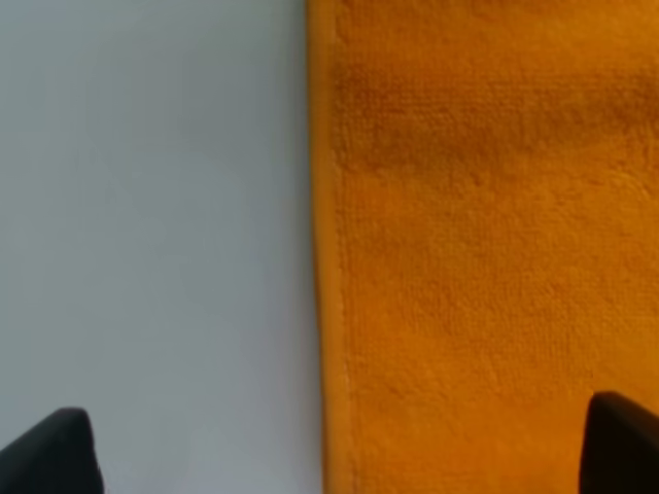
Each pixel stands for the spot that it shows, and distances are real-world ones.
Q: what is distance between pixel (x=293, y=133) and pixel (x=82, y=320)
Use a full sentence.
A: The real-world distance between pixel (x=293, y=133) and pixel (x=82, y=320) is approximately 7.4 centimetres.
Q: how far between pixel (x=587, y=271) and pixel (x=536, y=110)
Use a full sentence.
A: Pixel (x=536, y=110) lies at a distance from pixel (x=587, y=271) of about 4.2 centimetres.
Q: For this image, determine the depth of pixel (x=520, y=27). Tell me briefly.
A: Pixel (x=520, y=27) lies at roughly 14.9 centimetres from the camera.
Q: Can you tell how far pixel (x=536, y=110) is from the camera? Use a full sentence.
A: From the look of it, pixel (x=536, y=110) is 15.1 centimetres from the camera.
